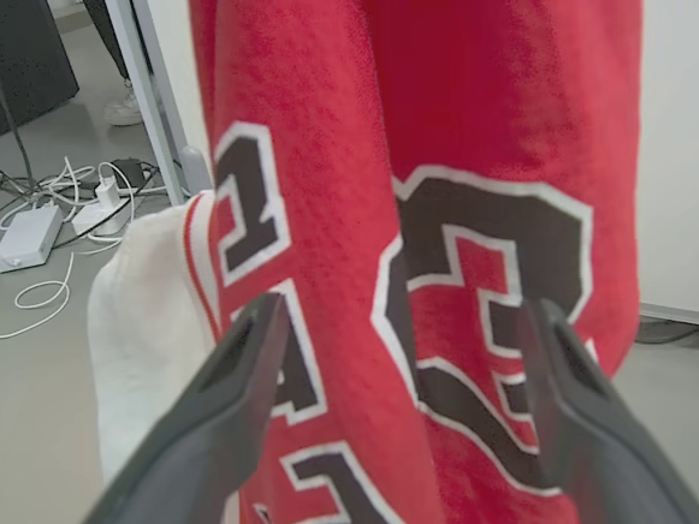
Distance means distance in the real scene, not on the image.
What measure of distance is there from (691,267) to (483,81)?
2.398 ft

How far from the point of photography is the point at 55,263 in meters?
1.21

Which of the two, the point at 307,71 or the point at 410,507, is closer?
the point at 307,71

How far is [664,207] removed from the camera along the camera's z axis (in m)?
0.68

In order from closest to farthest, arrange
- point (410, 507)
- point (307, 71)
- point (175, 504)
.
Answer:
point (175, 504) → point (307, 71) → point (410, 507)

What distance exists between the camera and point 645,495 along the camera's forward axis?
0.06 m

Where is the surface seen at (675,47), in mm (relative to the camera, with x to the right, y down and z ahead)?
(337, -224, 582)

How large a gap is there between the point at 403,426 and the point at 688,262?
0.72 m

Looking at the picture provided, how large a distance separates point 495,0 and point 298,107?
36 millimetres

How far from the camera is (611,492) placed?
0.205ft

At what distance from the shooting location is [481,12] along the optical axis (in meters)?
0.09

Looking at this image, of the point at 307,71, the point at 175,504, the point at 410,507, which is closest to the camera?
the point at 175,504

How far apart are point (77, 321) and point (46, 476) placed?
329 millimetres

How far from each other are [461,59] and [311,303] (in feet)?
0.16

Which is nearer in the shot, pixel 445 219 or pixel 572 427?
pixel 572 427

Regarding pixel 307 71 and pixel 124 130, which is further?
pixel 124 130

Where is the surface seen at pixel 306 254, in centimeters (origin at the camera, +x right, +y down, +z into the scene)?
(-0.7, -0.1, 10.4)

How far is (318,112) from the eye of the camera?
9.9cm

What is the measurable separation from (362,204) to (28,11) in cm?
223.9

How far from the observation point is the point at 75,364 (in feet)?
3.09

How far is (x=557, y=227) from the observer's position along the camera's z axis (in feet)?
0.35

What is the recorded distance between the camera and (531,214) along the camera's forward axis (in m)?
0.11

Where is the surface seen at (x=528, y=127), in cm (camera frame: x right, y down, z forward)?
(3.1, -2.3, 10.0)
